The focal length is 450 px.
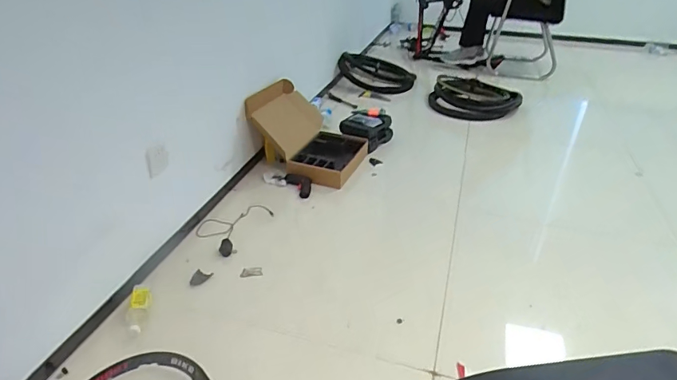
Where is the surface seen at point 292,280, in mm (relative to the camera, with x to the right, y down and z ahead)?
(-153, 303, 1506)

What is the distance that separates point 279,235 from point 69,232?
861mm

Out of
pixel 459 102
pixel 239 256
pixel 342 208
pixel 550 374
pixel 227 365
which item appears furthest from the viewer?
pixel 459 102

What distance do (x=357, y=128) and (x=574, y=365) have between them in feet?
5.909

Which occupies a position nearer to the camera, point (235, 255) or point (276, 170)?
point (235, 255)

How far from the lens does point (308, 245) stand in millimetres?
1657

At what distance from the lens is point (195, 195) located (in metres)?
1.663

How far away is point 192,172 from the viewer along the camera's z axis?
5.298ft

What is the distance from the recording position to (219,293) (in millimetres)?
1414

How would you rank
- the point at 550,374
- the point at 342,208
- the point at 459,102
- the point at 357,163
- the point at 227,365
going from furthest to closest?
the point at 459,102
the point at 357,163
the point at 342,208
the point at 227,365
the point at 550,374

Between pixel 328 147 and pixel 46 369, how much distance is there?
1.395 m

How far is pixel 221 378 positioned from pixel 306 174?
984mm

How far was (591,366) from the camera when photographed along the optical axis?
16.16 inches

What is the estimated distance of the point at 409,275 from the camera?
1493mm

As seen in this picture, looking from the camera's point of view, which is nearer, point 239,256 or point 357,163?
point 239,256

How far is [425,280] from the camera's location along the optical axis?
144.3 centimetres

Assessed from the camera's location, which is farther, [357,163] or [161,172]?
[357,163]

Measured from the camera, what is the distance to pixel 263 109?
205.9 centimetres

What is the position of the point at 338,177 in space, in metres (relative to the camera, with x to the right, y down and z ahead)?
(0.002, -0.054, 1.961)

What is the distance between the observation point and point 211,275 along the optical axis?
4.844 feet

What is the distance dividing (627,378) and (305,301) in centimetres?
112.2

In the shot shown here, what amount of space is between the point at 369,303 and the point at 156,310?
635 mm

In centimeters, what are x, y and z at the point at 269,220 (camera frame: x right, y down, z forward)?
(-26.9, 12.0, 175.8)
